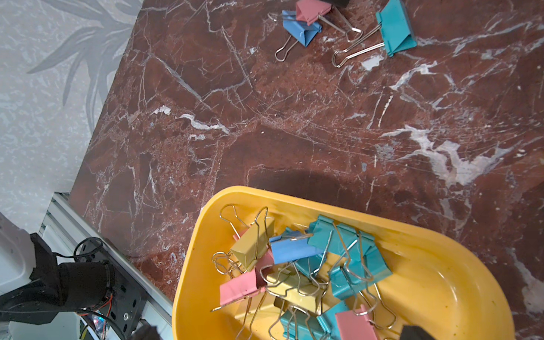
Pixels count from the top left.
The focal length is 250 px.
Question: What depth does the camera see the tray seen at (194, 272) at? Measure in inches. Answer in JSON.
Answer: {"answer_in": 9.9}

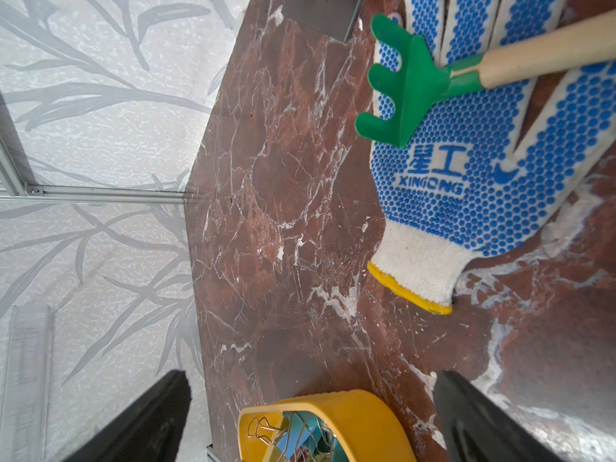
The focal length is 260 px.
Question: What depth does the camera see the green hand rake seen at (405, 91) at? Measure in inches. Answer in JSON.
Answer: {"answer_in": 7.4}

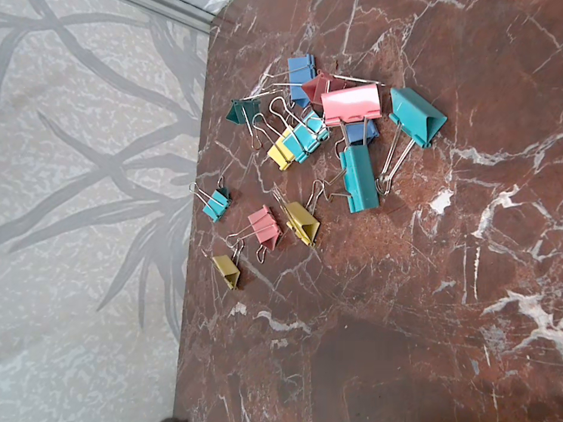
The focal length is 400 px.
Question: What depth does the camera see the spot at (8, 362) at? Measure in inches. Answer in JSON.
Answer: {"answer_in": 27.5}

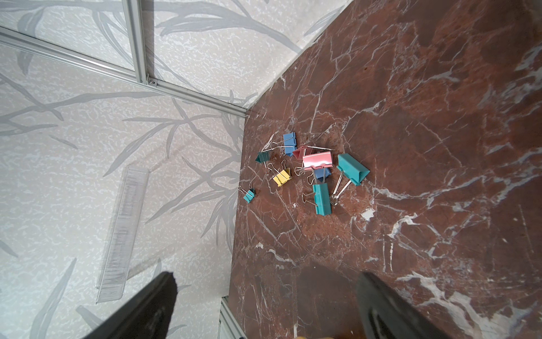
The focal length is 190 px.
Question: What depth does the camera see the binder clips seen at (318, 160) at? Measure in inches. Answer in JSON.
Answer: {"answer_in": 13.5}

